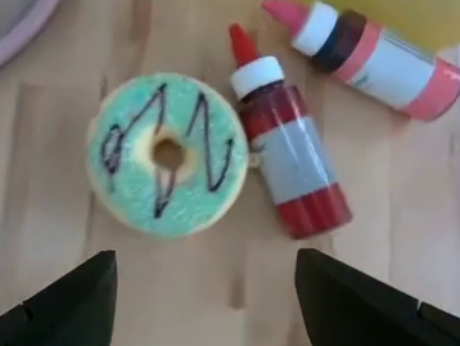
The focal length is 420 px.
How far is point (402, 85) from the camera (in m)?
0.232
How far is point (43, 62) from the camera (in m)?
0.227
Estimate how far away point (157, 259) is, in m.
0.224
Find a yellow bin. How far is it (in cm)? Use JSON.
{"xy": [423, 4], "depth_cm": 22.1}
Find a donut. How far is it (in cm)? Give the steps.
Position in the image: (166, 109)
Opposite edges: (94, 118), (240, 191)
Apparent size = sqrt((240 - 94)^2 + (191 - 118)^2) = 163 px
True size: about 7.9 cm
Depth = focal length * true size / apparent size = 420 * 7.9 / 163 = 20.4 cm
